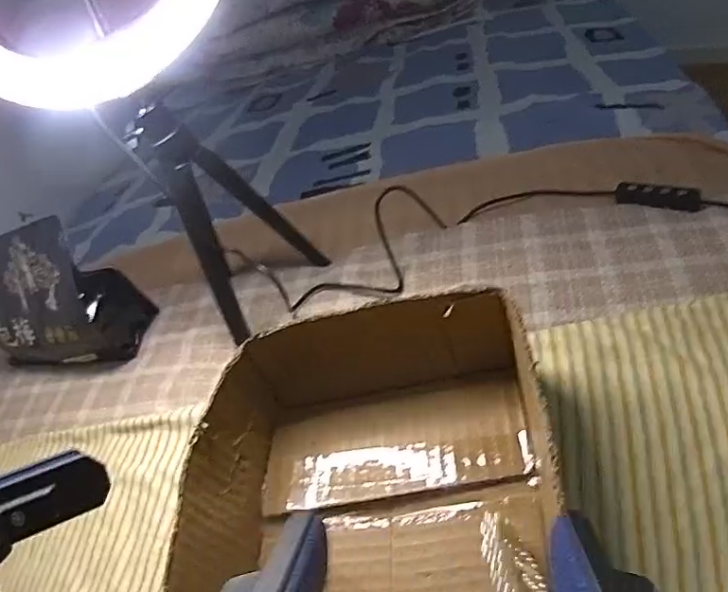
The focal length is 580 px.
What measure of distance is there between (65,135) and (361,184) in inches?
28.02

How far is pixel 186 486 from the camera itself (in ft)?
0.896

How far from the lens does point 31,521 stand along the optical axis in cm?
15.2

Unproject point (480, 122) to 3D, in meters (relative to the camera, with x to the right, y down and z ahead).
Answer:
(0.131, -0.206, 0.656)

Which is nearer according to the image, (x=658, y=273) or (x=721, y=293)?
(x=721, y=293)

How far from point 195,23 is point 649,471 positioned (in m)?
0.369

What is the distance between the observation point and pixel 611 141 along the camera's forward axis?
1.680 ft

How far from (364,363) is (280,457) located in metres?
0.076

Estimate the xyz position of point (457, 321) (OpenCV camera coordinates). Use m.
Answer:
(0.051, 0.014, 0.317)

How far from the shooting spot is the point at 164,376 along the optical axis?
457 mm

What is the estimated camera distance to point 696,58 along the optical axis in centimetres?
135.9

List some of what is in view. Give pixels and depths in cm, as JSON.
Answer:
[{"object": "cardboard box", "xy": [527, 368], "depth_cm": 26.4}]

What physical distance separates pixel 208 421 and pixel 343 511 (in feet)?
0.290

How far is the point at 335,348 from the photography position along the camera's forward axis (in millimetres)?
339

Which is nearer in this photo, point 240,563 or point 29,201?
point 240,563

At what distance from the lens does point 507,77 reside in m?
0.757

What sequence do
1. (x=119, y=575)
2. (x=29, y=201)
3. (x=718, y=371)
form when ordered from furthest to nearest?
(x=29, y=201) → (x=119, y=575) → (x=718, y=371)

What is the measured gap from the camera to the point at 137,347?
1.673 feet
